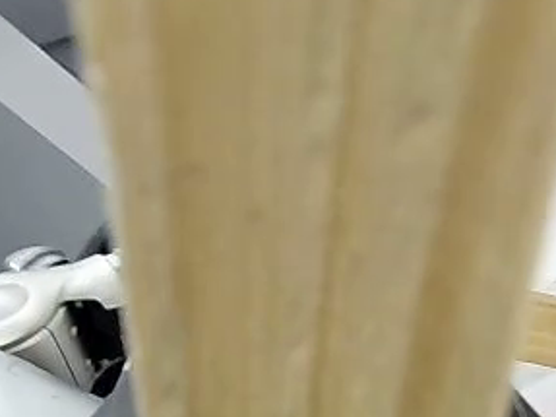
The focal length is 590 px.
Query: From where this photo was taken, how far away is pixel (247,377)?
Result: about 59 millimetres
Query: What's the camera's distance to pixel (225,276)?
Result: about 59 millimetres
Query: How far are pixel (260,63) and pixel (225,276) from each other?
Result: about 21 millimetres
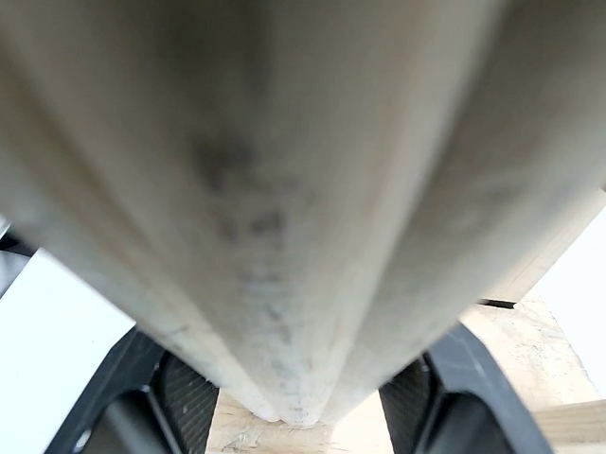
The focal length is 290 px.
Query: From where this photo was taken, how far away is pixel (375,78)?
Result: about 40 millimetres
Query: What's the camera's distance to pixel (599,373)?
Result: about 183 millimetres
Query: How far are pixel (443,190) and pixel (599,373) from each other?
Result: about 240 millimetres
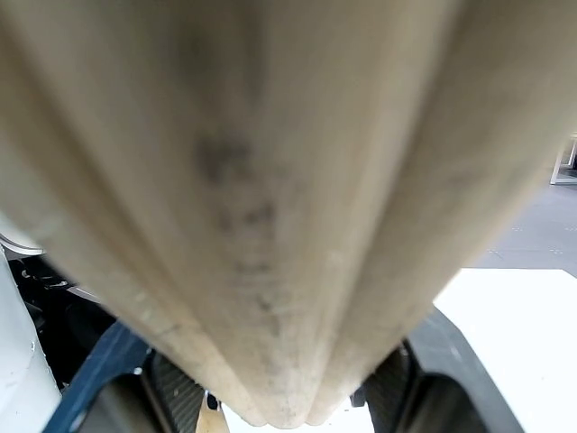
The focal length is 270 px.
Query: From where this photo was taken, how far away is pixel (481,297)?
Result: about 521 millimetres
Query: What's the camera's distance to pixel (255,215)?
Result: about 55 millimetres
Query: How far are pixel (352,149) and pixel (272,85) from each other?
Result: about 19 millimetres
